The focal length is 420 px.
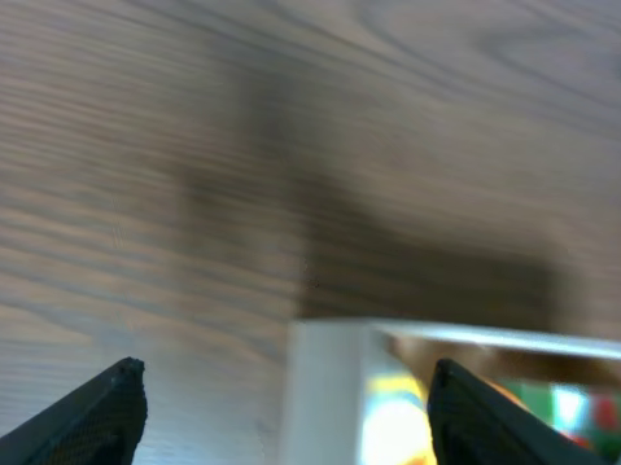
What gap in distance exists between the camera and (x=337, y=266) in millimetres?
261

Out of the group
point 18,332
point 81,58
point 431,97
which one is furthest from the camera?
point 431,97

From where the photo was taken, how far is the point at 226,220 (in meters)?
0.246

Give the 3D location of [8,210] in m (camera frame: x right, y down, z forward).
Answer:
(-0.162, -0.012, 0.213)

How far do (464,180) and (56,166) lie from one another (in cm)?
26.3

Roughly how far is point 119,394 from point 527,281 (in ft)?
0.957

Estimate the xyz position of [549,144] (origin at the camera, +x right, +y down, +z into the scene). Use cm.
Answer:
(18.3, -6.8, 33.7)

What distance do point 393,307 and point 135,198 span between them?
0.553 ft

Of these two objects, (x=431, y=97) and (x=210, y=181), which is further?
(x=431, y=97)

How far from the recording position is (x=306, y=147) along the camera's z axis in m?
0.273

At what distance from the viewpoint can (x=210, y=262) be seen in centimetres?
23.8

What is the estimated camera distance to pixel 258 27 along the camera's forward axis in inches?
11.07

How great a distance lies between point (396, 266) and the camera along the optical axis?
27.4 centimetres

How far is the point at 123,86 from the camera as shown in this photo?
24.6 centimetres

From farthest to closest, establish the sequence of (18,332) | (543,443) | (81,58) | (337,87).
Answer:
(337,87), (81,58), (18,332), (543,443)

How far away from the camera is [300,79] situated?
0.282 m

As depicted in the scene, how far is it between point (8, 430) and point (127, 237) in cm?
10.9

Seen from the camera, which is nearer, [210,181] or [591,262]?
[210,181]

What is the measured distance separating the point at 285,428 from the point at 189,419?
53mm

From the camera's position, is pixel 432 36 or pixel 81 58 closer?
pixel 81 58

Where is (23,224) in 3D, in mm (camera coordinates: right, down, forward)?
(-153, -4, 214)

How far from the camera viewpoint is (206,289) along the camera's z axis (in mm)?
234

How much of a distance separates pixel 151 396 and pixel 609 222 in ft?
1.148
